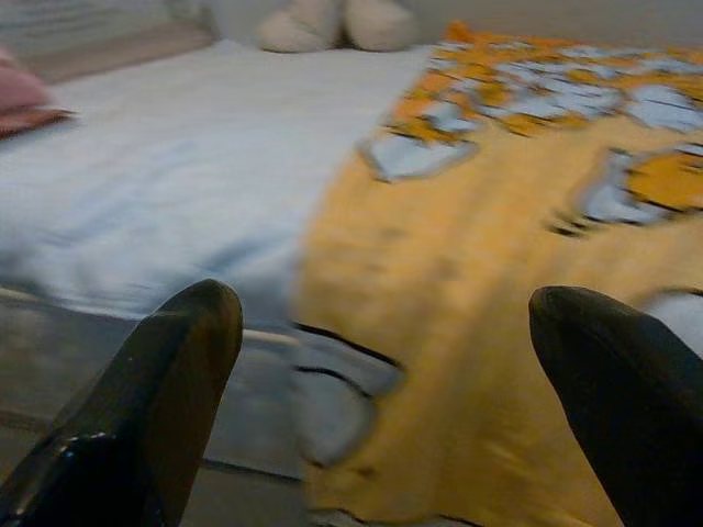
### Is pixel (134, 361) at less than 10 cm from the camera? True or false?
True

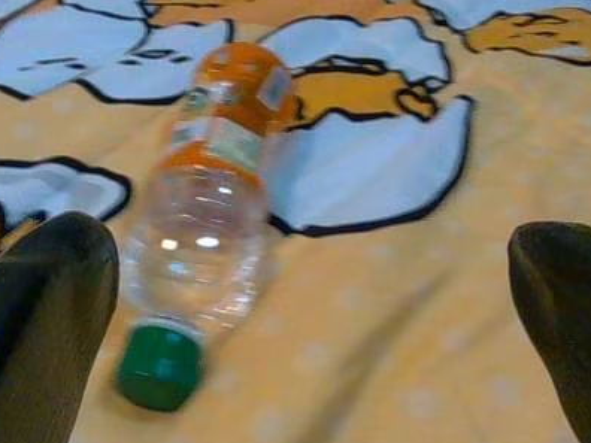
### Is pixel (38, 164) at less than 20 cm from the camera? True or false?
False

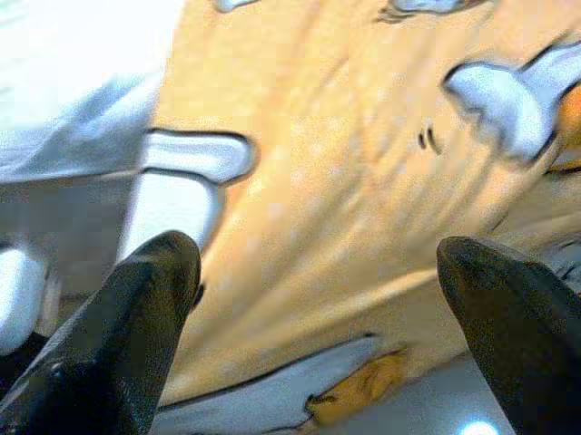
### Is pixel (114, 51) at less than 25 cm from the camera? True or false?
False

